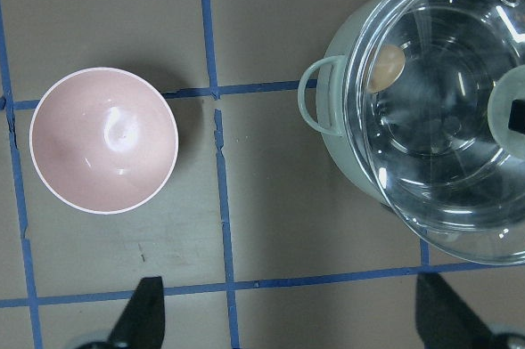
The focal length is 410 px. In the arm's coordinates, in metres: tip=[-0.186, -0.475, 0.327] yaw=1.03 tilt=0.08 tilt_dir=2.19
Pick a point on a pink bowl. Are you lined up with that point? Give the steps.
Pink bowl: pixel (104, 138)
Spot straight below the gripper: (258, 175)
Gap right in the image ≈ -0.177 m
Gap up in the image ≈ 0.048 m
Image right, in the arm's axes = (cos(yaw), sin(yaw)) = (cos(1.03), sin(1.03)) = (0.515, 0.857)
Image up, in the arm's axes = (-sin(yaw), cos(yaw)) = (-0.857, 0.515)
Move = gap right × image right + gap up × image up = -0.177 × (0.515, 0.857) + 0.048 × (-0.857, 0.515) = (-0.132, -0.127) m
New position = tip + move = (-0.186, -0.475) + (-0.132, -0.127) = (-0.318, -0.602) m
Length of the move = √((-0.132)² + (-0.127)²) = 0.183 m
Lined up (within 0.02 m)? 0.183 ≥ 0.02, so no
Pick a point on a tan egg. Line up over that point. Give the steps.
Tan egg: pixel (389, 64)
Spot straight below the gripper: (258, 175)
Gap right in the image ≈ 0.130 m
Gap up in the image ≈ 0.117 m
Image right, in the arm's axes = (cos(yaw), sin(yaw)) = (cos(1.03), sin(1.03)) = (0.515, 0.857)
Image up, in the arm's axes = (-sin(yaw), cos(yaw)) = (-0.857, 0.515)
Move = gap right × image right + gap up × image up = 0.130 × (0.515, 0.857) + 0.117 × (-0.857, 0.515) = (-0.033, 0.172) m
New position = tip + move = (-0.186, -0.475) + (-0.033, 0.172) = (-0.219, -0.303) m
Length of the move = √((-0.033)² + 0.172²) = 0.175 m
Lined up before the move (within 0.02 m)? 0.175 ≥ 0.02, so no
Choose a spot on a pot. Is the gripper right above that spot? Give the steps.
Pot: pixel (427, 87)
Spot straight below the gripper: (258, 175)
Gap right in the image ≈ 0.184 m
Gap up in the image ≈ 0.096 m
Image right, in the arm's axes = (cos(yaw), sin(yaw)) = (cos(1.03), sin(1.03)) = (0.515, 0.857)
Image up, in the arm's axes = (-sin(yaw), cos(yaw)) = (-0.857, 0.515)
Move = gap right × image right + gap up × image up = 0.184 × (0.515, 0.857) + 0.096 × (-0.857, 0.515) = (0.012, 0.207) m
New position = tip + move = (-0.186, -0.475) + (0.012, 0.207) = (-0.174, -0.268) m
Length of the move = √(0.012² + 0.207²) = 0.207 m
Lined up (within 0.02 m)? 0.207 ≥ 0.02, so no
